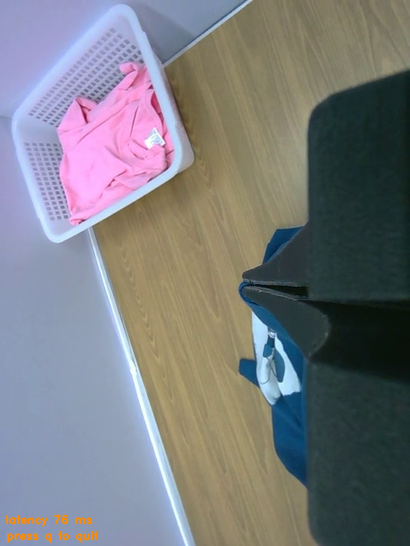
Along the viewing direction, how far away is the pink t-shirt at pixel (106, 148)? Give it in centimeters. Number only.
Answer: 61.2
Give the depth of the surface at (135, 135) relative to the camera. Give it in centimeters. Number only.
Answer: 58.4
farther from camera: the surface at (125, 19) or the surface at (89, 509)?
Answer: surface at (89, 509)
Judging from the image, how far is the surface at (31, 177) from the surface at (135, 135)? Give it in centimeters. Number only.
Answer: 22.8
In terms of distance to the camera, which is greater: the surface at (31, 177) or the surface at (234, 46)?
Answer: surface at (31, 177)
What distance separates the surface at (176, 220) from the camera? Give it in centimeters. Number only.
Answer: 61.2
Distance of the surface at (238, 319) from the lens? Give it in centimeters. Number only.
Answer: 58.0
